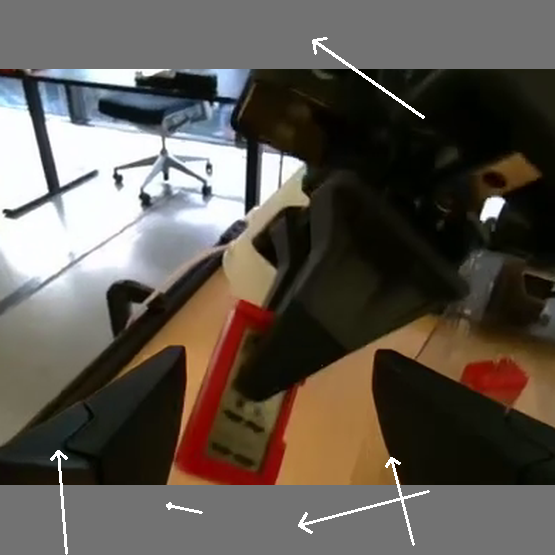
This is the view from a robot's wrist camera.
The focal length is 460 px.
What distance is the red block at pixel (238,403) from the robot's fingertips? Close to 5.1 centimeters.
